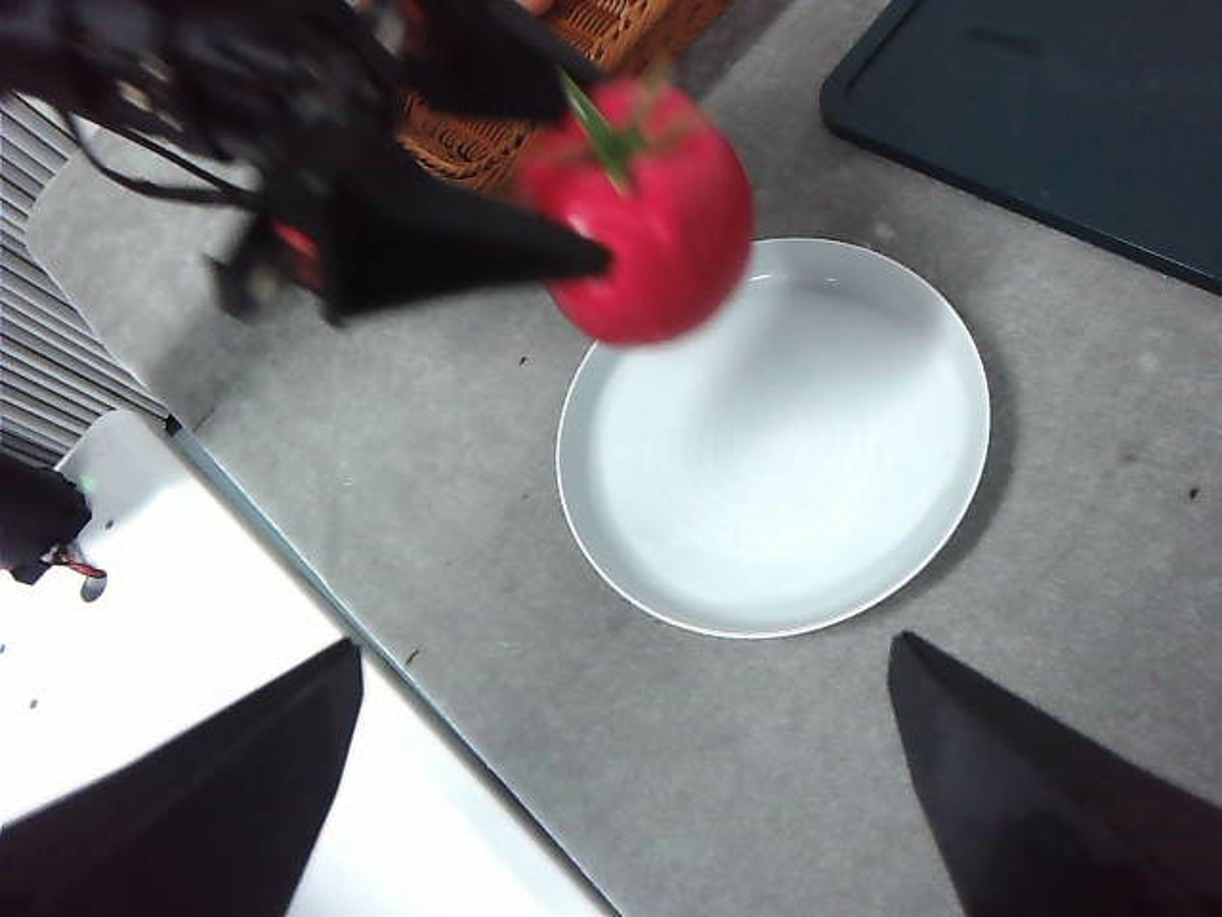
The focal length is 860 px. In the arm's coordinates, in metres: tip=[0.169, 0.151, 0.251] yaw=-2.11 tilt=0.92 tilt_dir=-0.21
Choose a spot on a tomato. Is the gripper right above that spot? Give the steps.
Tomato: pixel (650, 211)
Going straight down, the gripper lands at: (870, 817)
Error right in the picture ≈ -0.017 m
Error up in the picture ≈ 0.136 m
Picture right, in the arm's axes = (cos(yaw), sin(yaw)) = (cos(-2.11), sin(-2.11)) = (-0.513, -0.858)
Picture up, in the arm's axes = (-sin(yaw), cos(yaw)) = (0.858, -0.513)
Move = error right × picture right + error up × picture up = -0.017 × (-0.513, -0.858) + 0.136 × (0.858, -0.513) = (0.125, -0.055) m
Target = tip + move = (0.169, 0.151) + (0.125, -0.055) = (0.294, 0.096) m
Length of the move = √(0.125² + (-0.055)²) = 0.137 m
Lined up (within 0.02 m)? 0.137 ≥ 0.02, so no
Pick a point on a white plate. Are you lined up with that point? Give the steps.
White plate: pixel (860, 554)
Going straight down, the gripper lands at: (870, 817)
Error right in the picture ≈ 0.008 m
Error up in the picture ≈ 0.096 m
Picture right, in the arm's axes = (cos(yaw), sin(yaw)) = (cos(-2.11), sin(-2.11)) = (-0.513, -0.858)
Picture up, in the arm's axes = (-sin(yaw), cos(yaw)) = (0.858, -0.513)
Move = error right × picture right + error up × picture up = 0.008 × (-0.513, -0.858) + 0.096 × (0.858, -0.513) = (0.078, -0.056) m
Target = tip + move = (0.169, 0.151) + (0.078, -0.056) = (0.247, 0.095) m
Length of the move = √(0.078² + (-0.056)²) = 0.096 m
Lined up (within 0.02 m)? 0.096 ≥ 0.02, so no
